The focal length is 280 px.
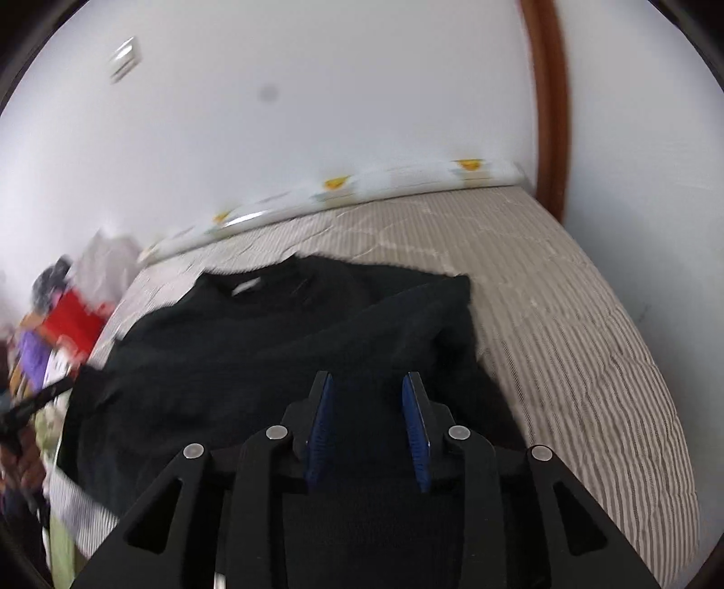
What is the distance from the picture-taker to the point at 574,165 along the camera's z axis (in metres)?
0.368

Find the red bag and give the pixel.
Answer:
[75,328]

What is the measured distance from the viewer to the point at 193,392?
214 millimetres

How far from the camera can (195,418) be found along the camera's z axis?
0.641 feet

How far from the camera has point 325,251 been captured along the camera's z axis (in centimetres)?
39.3

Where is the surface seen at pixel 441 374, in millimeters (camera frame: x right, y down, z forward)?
(55, 48, 197)

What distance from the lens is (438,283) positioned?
0.252 m

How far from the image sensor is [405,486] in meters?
0.145

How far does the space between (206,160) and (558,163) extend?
68.8 cm

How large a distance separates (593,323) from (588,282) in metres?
0.066

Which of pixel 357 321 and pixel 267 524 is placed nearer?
pixel 267 524

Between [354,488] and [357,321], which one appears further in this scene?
[357,321]

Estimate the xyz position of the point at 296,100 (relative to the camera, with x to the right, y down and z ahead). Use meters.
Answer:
(-0.121, -0.356, 0.369)

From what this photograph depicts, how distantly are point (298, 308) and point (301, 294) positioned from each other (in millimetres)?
22

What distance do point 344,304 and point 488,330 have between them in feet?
0.466

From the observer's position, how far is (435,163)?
441 millimetres

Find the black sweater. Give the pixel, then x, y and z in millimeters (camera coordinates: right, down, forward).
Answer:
(271, 344), at (-91, 33, 253)

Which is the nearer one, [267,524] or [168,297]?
[267,524]

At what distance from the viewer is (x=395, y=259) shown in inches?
13.71
